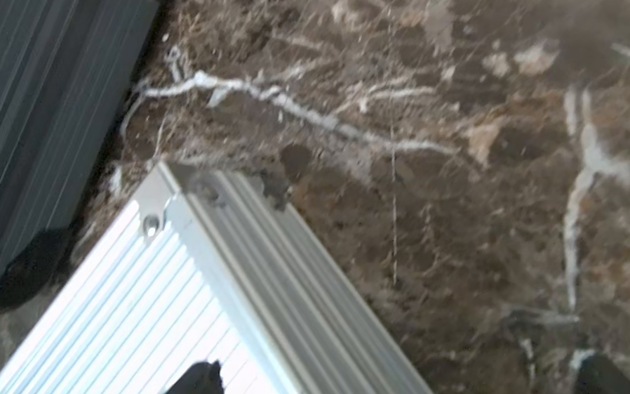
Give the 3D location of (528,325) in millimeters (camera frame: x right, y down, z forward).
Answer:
(74, 41, 159)

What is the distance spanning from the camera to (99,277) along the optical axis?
0.576ft

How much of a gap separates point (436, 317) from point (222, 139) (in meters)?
0.13

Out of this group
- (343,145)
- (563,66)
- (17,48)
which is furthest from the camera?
(17,48)

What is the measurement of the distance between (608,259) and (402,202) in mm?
76

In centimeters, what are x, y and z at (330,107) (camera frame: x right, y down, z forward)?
(0.8, -3.8, 21.0)

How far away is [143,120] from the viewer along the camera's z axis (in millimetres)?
274

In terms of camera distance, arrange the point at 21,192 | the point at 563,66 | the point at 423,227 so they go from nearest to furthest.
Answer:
the point at 563,66
the point at 423,227
the point at 21,192

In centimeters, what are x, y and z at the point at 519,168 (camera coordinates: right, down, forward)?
(7.5, -0.9, 16.4)

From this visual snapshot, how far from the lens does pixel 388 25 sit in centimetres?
19.8

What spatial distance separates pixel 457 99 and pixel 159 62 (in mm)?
174

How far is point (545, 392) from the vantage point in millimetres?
155

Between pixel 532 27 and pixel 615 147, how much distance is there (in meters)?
0.05

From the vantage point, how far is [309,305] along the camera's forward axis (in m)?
0.16

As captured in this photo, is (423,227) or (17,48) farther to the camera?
(17,48)

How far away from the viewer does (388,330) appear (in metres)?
0.19

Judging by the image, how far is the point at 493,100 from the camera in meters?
0.17

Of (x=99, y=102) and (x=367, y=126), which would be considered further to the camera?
(x=99, y=102)

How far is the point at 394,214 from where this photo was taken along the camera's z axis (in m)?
0.19

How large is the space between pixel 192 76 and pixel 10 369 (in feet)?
0.45

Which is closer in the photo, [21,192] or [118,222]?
[118,222]

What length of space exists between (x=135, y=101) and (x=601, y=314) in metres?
0.25

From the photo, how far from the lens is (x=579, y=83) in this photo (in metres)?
0.15
